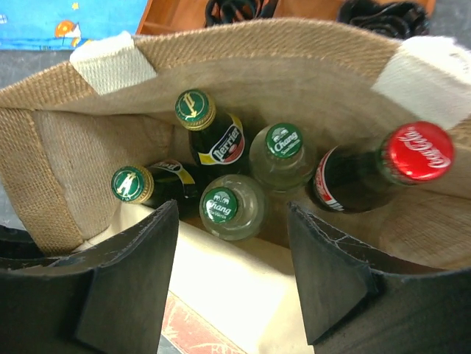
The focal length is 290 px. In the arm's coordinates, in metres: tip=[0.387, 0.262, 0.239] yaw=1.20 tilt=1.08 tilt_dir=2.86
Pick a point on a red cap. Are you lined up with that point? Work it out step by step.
Red cap: at (419, 151)
Where the gripper would land if it went straight down: (250, 218)
Error right in the picture ≈ 0.083 m
Error up in the picture ≈ 0.023 m
Picture right, in the arm's axes = (cos(yaw), sin(yaw)) = (cos(1.20), sin(1.20)) = (0.362, 0.932)
Picture up, in the arm's axes = (-sin(yaw), cos(yaw)) = (-0.932, 0.362)
Move = error right * picture right + error up * picture up = 0.083 * (0.362, 0.932) + 0.023 * (-0.932, 0.362) = (0.009, 0.086) m
Goal = tip + move = (0.387, 0.262) + (0.009, 0.086) = (0.396, 0.348) m
Length of the move = sqrt(0.009^2 + 0.086^2) = 0.086 m
Lined up (within 0.02 m)? 0.086 >= 0.02, so no
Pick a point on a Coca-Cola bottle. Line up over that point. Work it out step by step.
Coca-Cola bottle: at (360, 175)
Where the gripper would land if it went straight down: (250, 218)
Error right in the picture ≈ 0.075 m
Error up in the picture ≈ 0.024 m
Picture right, in the arm's axes = (cos(yaw), sin(yaw)) = (cos(1.20), sin(1.20)) = (0.362, 0.932)
Picture up, in the arm's axes = (-sin(yaw), cos(yaw)) = (-0.932, 0.362)
Move = error right * picture right + error up * picture up = 0.075 * (0.362, 0.932) + 0.024 * (-0.932, 0.362) = (0.005, 0.079) m
Goal = tip + move = (0.387, 0.262) + (0.005, 0.079) = (0.392, 0.341) m
Length of the move = sqrt(0.005^2 + 0.079^2) = 0.079 m
Lined up already (within 0.02 m)? 0.079 >= 0.02, so no
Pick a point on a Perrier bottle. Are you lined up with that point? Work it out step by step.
Perrier bottle: at (219, 144)
Where the gripper would land if it went straight down: (250, 218)
Error right in the picture ≈ -0.026 m
Error up in the picture ≈ 0.063 m
Picture right, in the arm's axes = (cos(yaw), sin(yaw)) = (cos(1.20), sin(1.20)) = (0.362, 0.932)
Picture up, in the arm's axes = (-sin(yaw), cos(yaw)) = (-0.932, 0.362)
Move = error right * picture right + error up * picture up = -0.026 * (0.362, 0.932) + 0.063 * (-0.932, 0.362) = (-0.068, -0.001) m
Goal = tip + move = (0.387, 0.262) + (-0.068, -0.001) = (0.319, 0.261) m
Length of the move = sqrt((-0.068)^2 + (-0.001)^2) = 0.068 m
Lined up (within 0.02 m)? 0.068 >= 0.02, so no
